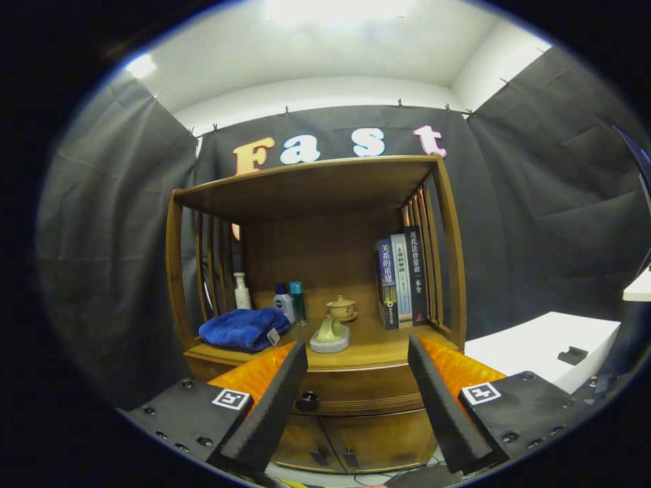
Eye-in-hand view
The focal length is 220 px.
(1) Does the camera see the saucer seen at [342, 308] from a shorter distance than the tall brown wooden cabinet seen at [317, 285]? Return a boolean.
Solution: true
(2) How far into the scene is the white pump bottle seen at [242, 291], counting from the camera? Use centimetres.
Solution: Close to 65.4 cm.
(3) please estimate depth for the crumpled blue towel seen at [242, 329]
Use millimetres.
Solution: I'd say 429 mm.
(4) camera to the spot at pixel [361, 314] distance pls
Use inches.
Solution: About 27.4 in.
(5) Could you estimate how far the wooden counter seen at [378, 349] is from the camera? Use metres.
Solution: The wooden counter seen at [378, 349] sits about 0.384 m away.
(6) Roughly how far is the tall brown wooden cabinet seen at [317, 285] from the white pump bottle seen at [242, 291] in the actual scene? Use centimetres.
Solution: Roughly 25.0 cm in a straight line.
